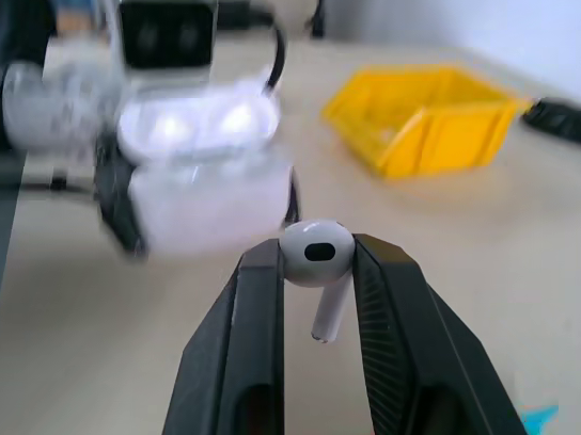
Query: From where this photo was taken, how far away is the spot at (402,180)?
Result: approximately 16.5 inches
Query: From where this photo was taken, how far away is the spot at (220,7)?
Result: approximately 8.0 inches
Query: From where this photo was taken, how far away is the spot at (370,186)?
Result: approximately 16.0 inches
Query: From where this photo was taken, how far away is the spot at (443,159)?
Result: approximately 17.3 inches
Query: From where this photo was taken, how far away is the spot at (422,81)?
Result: approximately 20.1 inches
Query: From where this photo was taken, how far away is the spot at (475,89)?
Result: approximately 19.3 inches
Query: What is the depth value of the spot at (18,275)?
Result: approximately 10.7 inches
